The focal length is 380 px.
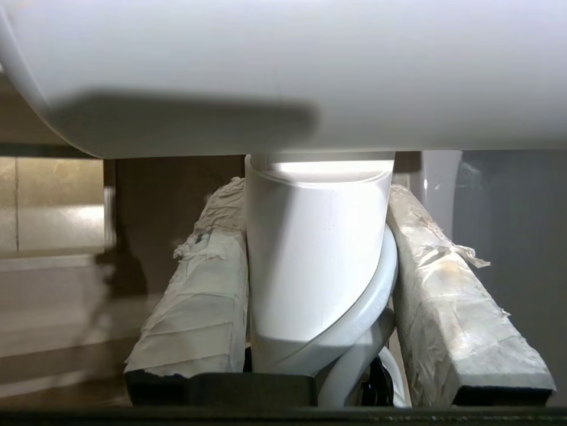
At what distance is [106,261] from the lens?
69.3 cm

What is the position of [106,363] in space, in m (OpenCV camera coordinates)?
(-0.290, 0.247, 0.626)

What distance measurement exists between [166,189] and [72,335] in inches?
12.01

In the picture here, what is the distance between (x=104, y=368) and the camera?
0.615 m

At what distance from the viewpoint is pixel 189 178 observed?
757 mm

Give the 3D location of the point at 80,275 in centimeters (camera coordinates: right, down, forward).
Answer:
(-35.9, 11.0, 67.4)

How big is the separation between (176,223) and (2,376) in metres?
0.357

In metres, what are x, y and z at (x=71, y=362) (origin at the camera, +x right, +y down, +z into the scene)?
(-0.345, 0.243, 0.620)

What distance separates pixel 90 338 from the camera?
0.678m

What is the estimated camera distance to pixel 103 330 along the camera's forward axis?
690 millimetres

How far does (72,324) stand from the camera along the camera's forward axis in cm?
66.8

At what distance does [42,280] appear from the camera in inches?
25.57

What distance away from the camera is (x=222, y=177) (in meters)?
0.778

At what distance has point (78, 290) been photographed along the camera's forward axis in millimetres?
673
